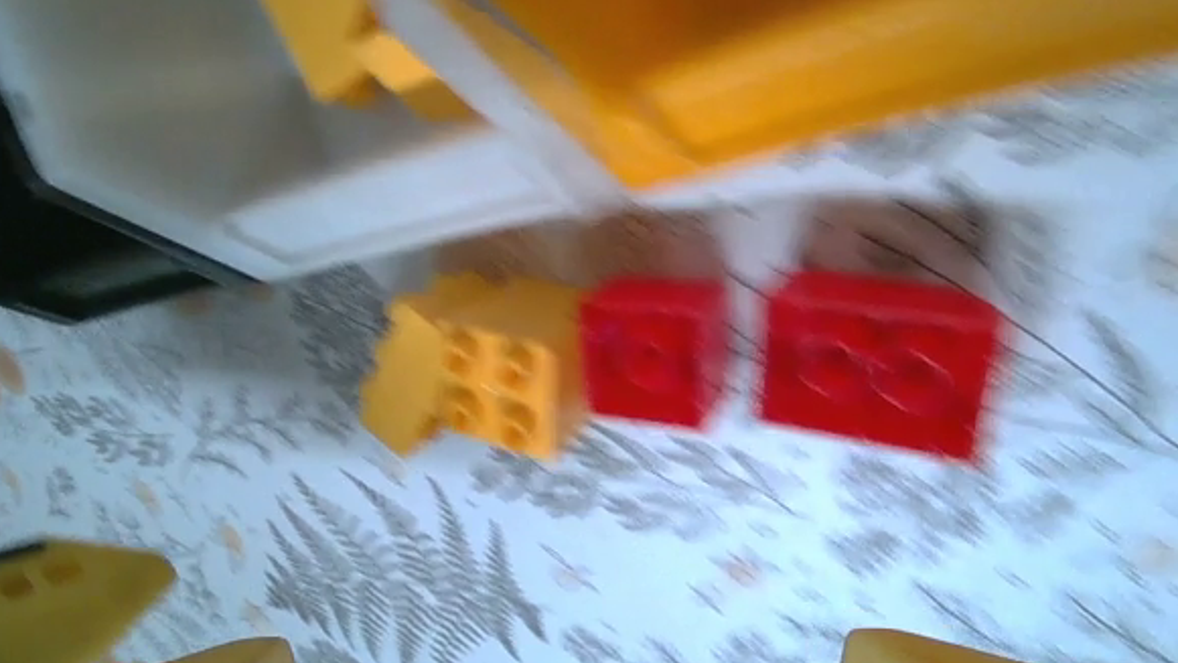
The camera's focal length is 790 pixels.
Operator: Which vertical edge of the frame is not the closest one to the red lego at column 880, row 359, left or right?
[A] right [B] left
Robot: [B] left
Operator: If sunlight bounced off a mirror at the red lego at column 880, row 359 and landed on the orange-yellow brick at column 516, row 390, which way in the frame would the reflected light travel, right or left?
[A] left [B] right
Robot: [A] left
